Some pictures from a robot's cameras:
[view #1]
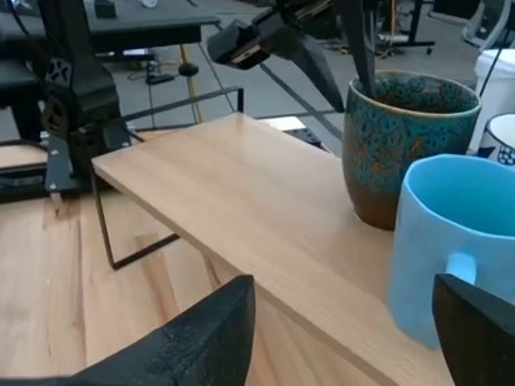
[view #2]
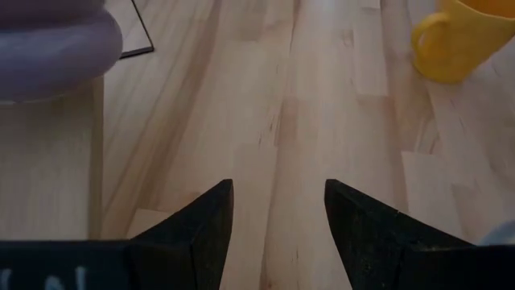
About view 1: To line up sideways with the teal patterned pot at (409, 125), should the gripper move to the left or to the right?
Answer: right
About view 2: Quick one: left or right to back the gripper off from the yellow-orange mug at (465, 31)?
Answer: left
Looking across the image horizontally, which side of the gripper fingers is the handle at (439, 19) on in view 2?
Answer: right
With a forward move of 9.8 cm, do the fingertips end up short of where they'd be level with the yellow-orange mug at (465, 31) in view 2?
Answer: Yes.
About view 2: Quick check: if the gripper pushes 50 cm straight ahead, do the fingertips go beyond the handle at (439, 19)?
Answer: Yes.
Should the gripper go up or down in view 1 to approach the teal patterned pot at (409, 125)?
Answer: up
